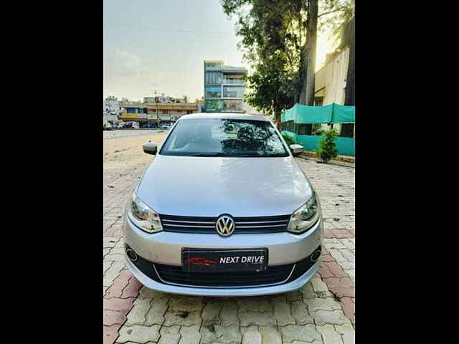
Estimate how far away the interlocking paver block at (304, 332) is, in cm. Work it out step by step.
Opposite edges: (281, 334), (319, 334)
Real size ≈ 25.6 cm
Apparent size = 319 − 281 = 38 px
Focal length ≈ 270 px
Distance from the camera = focal length × real size ÷ apparent size = 270 × 25.6 ÷ 38 = 181.9 cm
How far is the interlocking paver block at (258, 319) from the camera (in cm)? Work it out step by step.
Opposite edges: (240, 319), (273, 318)
Real size ≈ 24.0 cm
Apparent size = √((273 − 240)² + (319 − 318)²) = 33 px
Distance from the camera = focal length × real size ÷ apparent size = 270 × 24.0 ÷ 33 = 196.4 cm
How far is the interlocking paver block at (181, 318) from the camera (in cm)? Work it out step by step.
Opposite edges: (164, 317), (202, 318)
Real size ≈ 27.4 cm
Apparent size = √((202 − 164)² + (318 − 317)²) = 38 px
Distance from the camera = focal length × real size ÷ apparent size = 270 × 27.4 ÷ 38 = 194.7 cm
